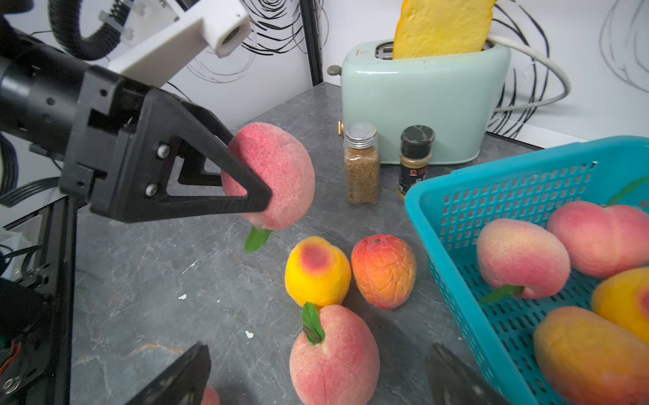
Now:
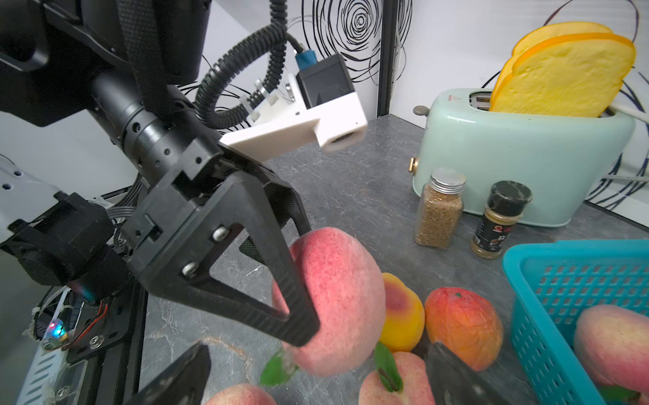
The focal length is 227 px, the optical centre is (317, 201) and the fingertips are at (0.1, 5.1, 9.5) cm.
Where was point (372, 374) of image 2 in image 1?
[300, 335]
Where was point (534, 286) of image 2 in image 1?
[433, 217]
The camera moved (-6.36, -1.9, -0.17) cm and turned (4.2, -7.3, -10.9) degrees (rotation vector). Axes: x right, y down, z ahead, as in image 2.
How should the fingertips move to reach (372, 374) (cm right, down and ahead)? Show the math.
In image 1: (300, 335)
Lens distortion: small
With the camera's turn undone = (300, 335) rotated by (-4.2, 7.3, 10.9) degrees = (301, 354)
Shift in x = 301 - 372 = -71 px
Pixels from centre = 301 - 317 = -16 px
Depth = (focal length * move right - pixels from centre * move ahead) / shift = (227 * (-6.36) - (-16) * (-0.17)) / (-71) = (-1443.72 - 2.72) / (-71) = -1446.44 / (-71) = 20.4 cm
Right of the camera: about 4.9 cm
Down from the camera: about 14.6 cm
Offset = (right, down, depth) - fingertips = (4.9, 14.6, 20.4) - (0.1, 5.1, 9.5) = (4.8, 9.5, 10.9) cm
Would the fingertips close on that exact spot? no
